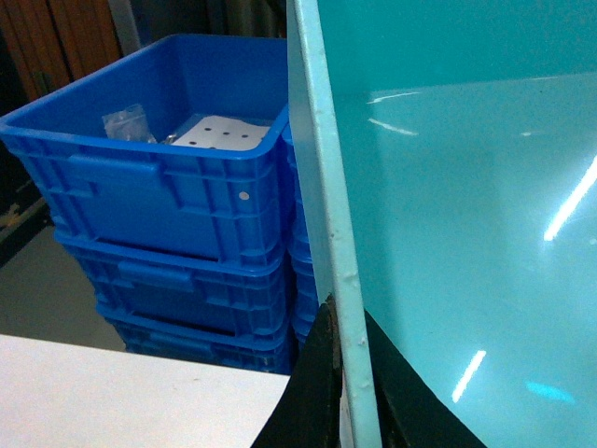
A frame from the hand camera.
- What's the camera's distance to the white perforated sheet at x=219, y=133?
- 0.778 m
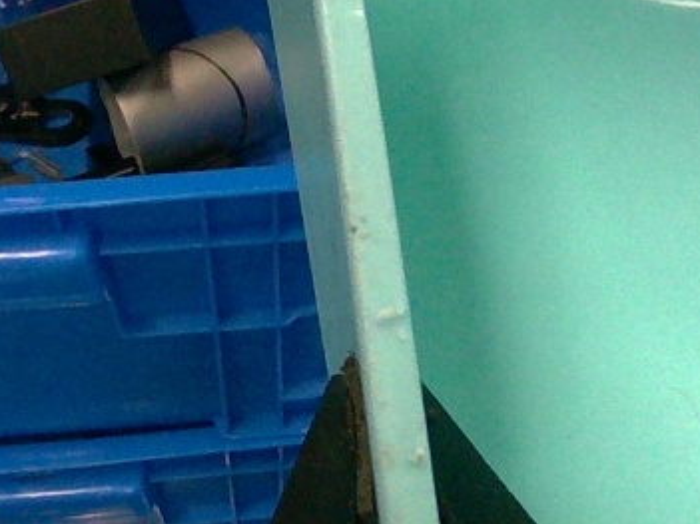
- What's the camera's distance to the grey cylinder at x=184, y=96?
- 0.471 m
